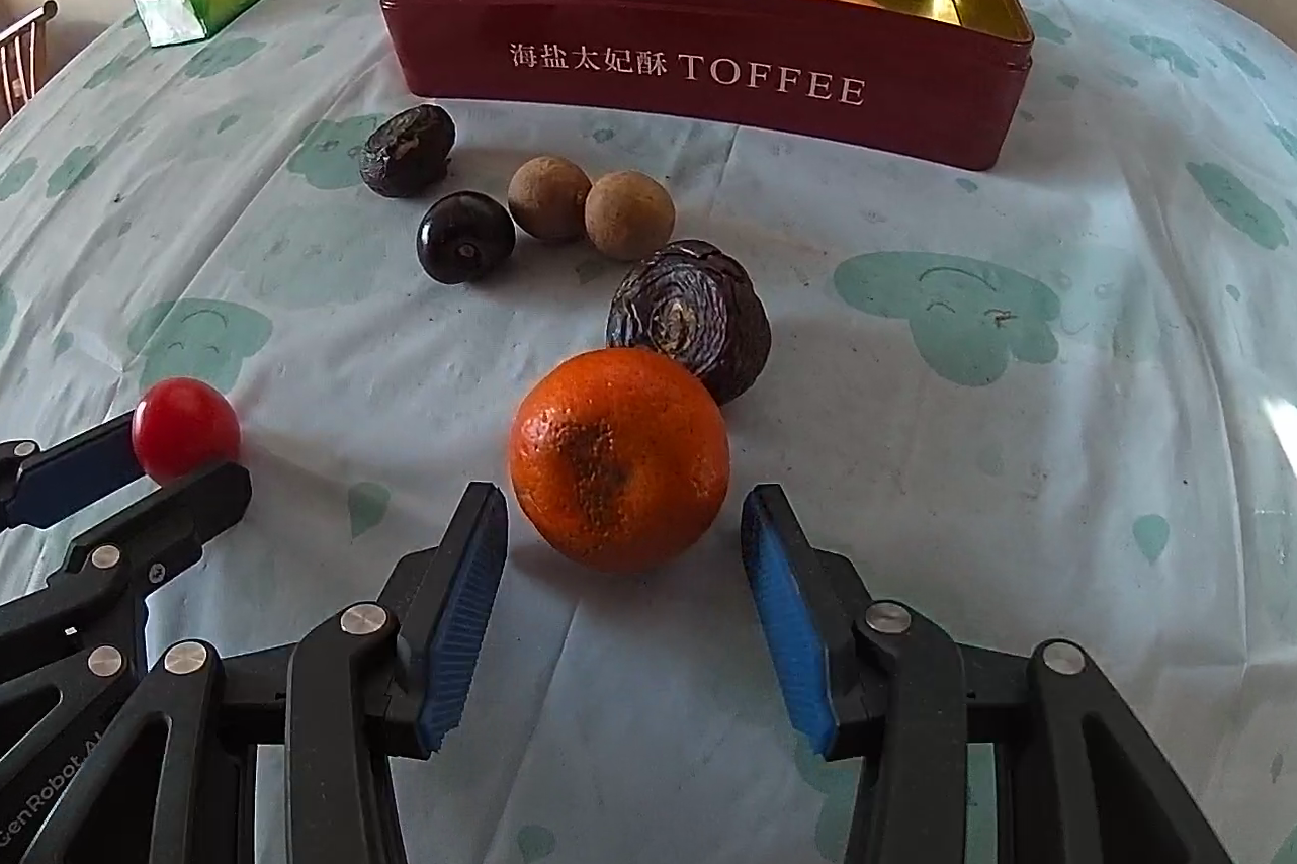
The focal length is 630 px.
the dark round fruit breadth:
27 mm
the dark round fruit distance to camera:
157 mm
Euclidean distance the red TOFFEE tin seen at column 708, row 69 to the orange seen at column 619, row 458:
141 mm
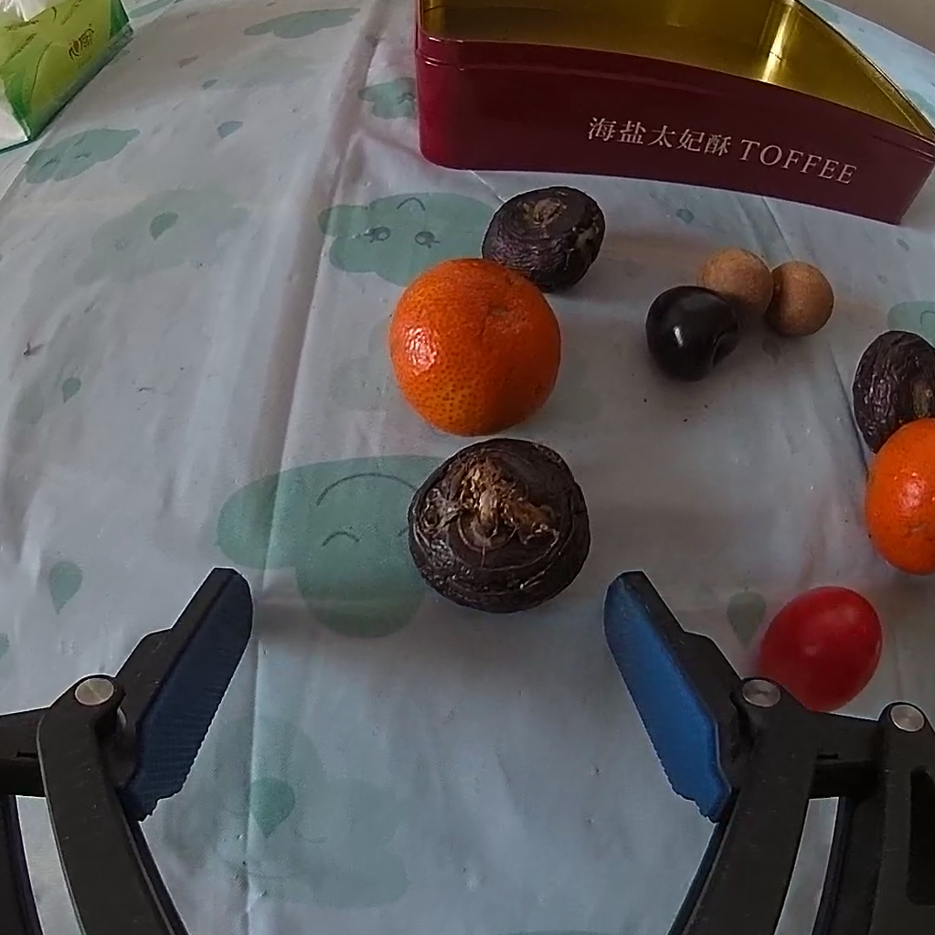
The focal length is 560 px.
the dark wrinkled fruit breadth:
37 mm
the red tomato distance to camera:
88 mm
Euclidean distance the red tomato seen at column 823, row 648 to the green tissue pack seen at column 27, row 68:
406 mm
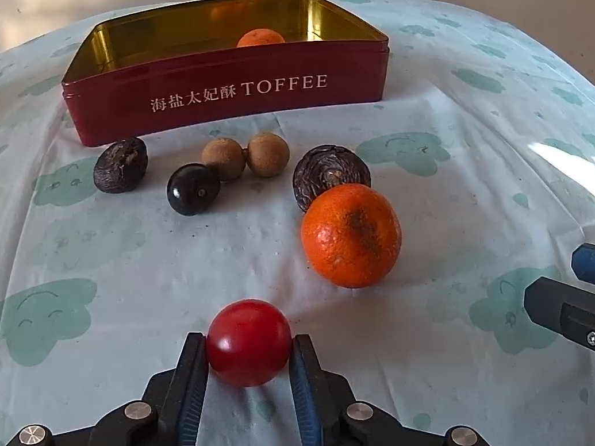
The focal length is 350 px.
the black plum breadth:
28 mm
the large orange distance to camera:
125 mm
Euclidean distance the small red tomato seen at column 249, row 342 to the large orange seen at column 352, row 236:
53 mm
